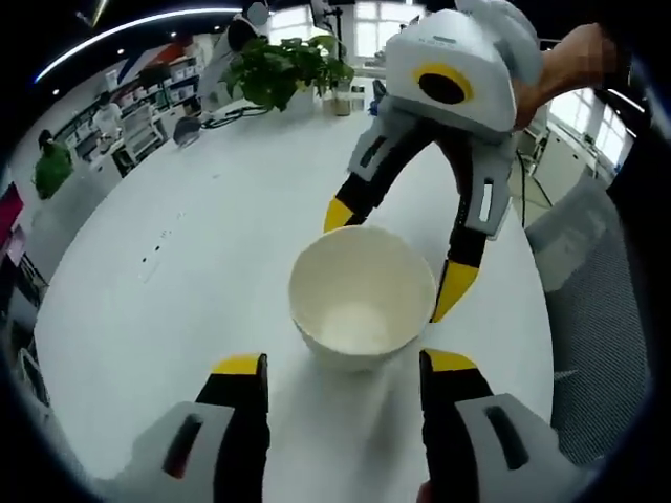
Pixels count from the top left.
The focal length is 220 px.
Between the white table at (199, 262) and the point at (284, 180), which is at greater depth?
point at (284, 180)
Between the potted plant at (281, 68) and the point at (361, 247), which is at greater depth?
potted plant at (281, 68)
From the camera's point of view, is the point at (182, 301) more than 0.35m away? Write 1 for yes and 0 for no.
0
